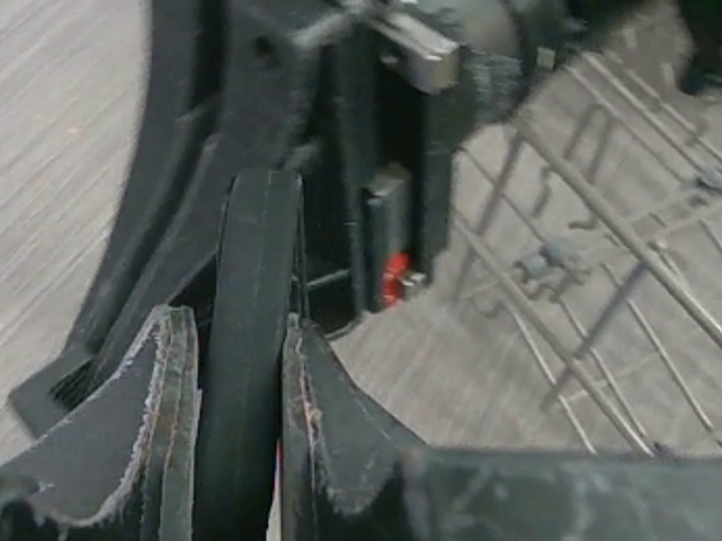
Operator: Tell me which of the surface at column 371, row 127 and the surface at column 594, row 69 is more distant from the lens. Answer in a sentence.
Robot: Of the surface at column 371, row 127 and the surface at column 594, row 69, the one with the larger depth is the surface at column 594, row 69.
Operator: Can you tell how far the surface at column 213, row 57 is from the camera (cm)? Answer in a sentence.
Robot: Seen from the camera, the surface at column 213, row 57 lies at a depth of 18.3 cm.
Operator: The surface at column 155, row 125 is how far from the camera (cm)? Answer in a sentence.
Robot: Measured from the camera, the surface at column 155, row 125 is 19.4 cm away.
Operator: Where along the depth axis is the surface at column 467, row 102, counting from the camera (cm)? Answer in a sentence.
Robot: The surface at column 467, row 102 appears at a camera distance of 19.2 cm.
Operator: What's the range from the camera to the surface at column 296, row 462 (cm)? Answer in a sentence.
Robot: The surface at column 296, row 462 appears at a camera distance of 8.5 cm.
